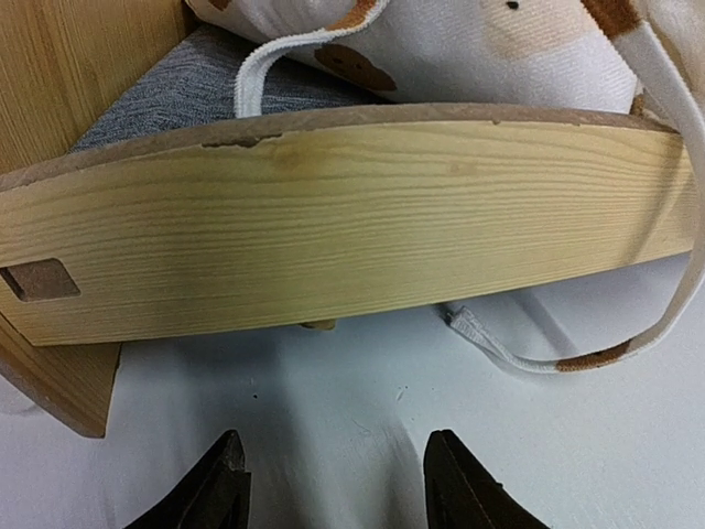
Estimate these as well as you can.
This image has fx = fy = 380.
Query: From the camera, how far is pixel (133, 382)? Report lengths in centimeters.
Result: Its depth is about 13.0 centimeters.
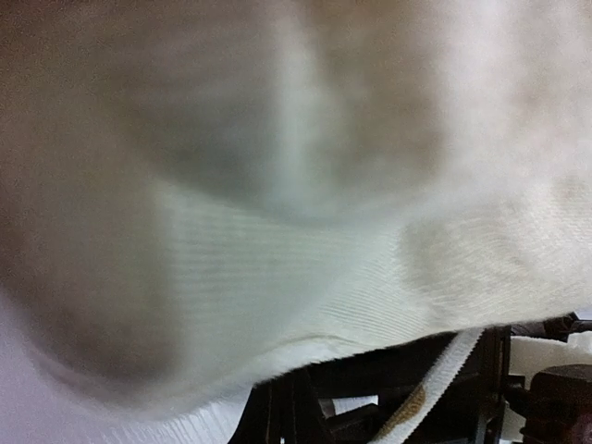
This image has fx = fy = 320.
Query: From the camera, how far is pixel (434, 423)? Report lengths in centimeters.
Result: Its depth is about 10.1 centimeters.
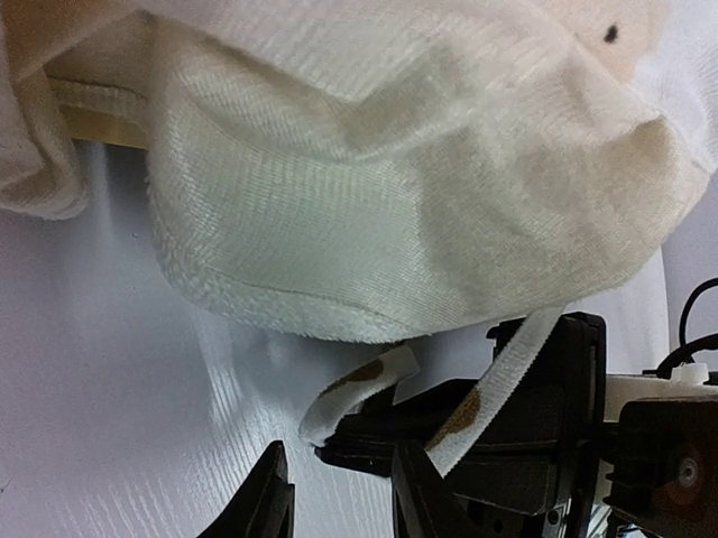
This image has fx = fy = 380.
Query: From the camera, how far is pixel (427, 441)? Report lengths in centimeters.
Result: Its depth is about 10.7 centimeters.
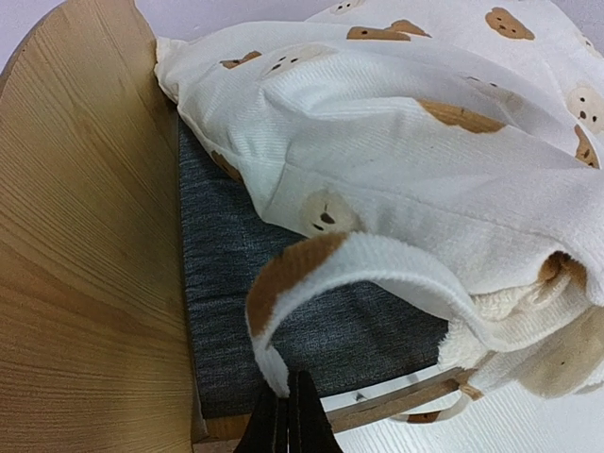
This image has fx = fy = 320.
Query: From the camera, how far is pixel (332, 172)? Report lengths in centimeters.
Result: Its depth is about 10.2 centimeters.
